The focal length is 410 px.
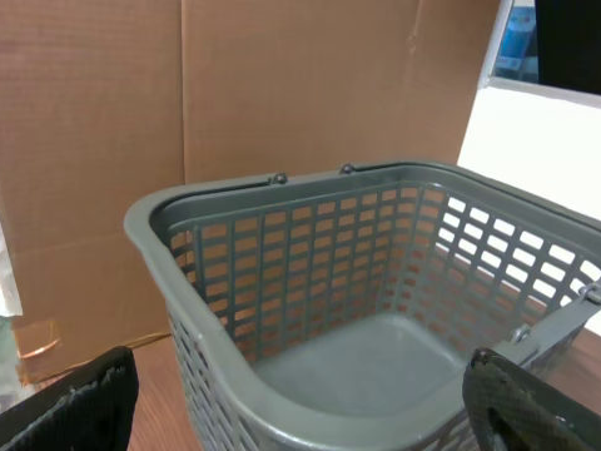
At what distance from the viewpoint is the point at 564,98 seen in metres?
0.702

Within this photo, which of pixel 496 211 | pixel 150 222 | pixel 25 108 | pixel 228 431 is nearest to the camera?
pixel 228 431

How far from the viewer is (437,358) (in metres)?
0.564

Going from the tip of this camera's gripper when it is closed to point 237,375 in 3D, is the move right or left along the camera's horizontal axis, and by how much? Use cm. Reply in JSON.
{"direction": "left", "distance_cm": 2.9}

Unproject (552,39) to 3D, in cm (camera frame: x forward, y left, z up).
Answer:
(71.5, -44.6, 32.9)

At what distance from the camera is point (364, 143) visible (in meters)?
0.667

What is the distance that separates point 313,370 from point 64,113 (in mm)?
406

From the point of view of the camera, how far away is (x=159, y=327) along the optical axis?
57.2 centimetres

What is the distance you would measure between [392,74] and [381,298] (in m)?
0.349

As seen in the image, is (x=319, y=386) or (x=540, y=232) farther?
(x=319, y=386)

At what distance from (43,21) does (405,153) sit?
56.9 centimetres

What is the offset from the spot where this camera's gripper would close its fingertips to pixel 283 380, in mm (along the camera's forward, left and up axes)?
(406, 20, -157)

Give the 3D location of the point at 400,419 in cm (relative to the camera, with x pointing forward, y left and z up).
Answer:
(18.1, -4.4, -8.6)

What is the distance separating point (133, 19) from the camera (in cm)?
39.7

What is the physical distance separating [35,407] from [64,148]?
40.9cm

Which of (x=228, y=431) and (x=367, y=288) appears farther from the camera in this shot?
(x=367, y=288)

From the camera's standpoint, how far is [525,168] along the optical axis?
764 mm

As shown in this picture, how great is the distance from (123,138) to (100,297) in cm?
20.1

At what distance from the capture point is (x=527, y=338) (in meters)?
0.240

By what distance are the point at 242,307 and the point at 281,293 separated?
52 mm

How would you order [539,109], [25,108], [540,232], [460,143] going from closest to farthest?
[25,108], [540,232], [539,109], [460,143]

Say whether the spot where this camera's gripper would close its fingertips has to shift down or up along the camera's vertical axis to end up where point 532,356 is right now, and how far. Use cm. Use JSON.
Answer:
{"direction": "down", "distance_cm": 4.2}

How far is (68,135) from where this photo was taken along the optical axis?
1.330ft

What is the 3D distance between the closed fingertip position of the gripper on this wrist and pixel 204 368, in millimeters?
216

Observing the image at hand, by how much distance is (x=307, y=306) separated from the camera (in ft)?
1.731

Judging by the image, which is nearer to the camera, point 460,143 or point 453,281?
point 453,281

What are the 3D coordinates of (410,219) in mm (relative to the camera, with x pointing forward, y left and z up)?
(571, -153, 8)
